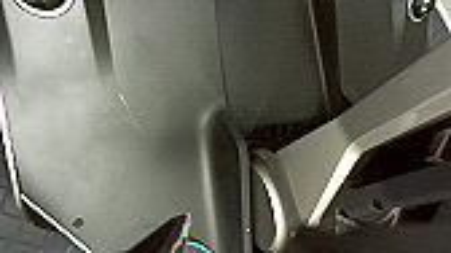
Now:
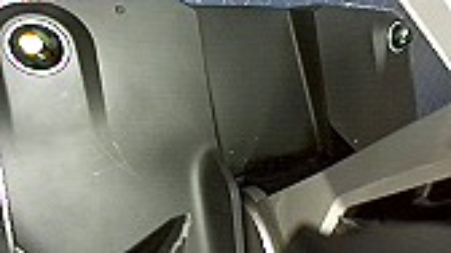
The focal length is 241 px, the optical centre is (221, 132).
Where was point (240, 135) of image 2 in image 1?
[249, 99]
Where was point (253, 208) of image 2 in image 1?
[261, 167]
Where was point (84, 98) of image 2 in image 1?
[90, 45]
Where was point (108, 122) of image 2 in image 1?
[114, 73]
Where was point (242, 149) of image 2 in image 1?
[251, 112]
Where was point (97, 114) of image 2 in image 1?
[103, 64]
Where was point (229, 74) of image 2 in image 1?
[240, 33]
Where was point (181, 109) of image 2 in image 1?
[190, 64]
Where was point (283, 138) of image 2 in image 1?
[292, 105]
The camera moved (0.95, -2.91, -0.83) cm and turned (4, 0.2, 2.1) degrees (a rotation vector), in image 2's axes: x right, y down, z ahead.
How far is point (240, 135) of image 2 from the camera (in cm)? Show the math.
Same point in image 1: (249, 99)
Lens distortion: small
Corrected for the turn = (249, 99) rotated by (-4, -0.2, -2.1) degrees = (247, 115)
Disparity in y = 115 - 135 = -20 px
Pixels from centre = 115 - 132 = -17 px
Depth = (focal length · move down - pixels from centre · move ahead) / disparity = (241 · (-2.91) - (-17) · (-0.83)) / (-20) = (-701.31 - 14.11) / (-20) = -715.42 / (-20) = 35.8 cm
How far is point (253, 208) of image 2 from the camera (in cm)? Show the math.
Same point in image 1: (261, 167)
Lens distortion: small
Corrected for the turn = (261, 167) rotated by (-4, -0.2, -2.1) degrees = (262, 183)
Disparity in y = 183 - 208 = -25 px
Pixels from centre = 183 - 132 = 51 px
Depth = (focal length · move down - pixels from centre · move ahead) / disparity = (241 · (-2.91) - 51 · (-0.83)) / (-25) = (-701.31 - (-42.33)) / (-25) = -658.98 / (-25) = 26.4 cm
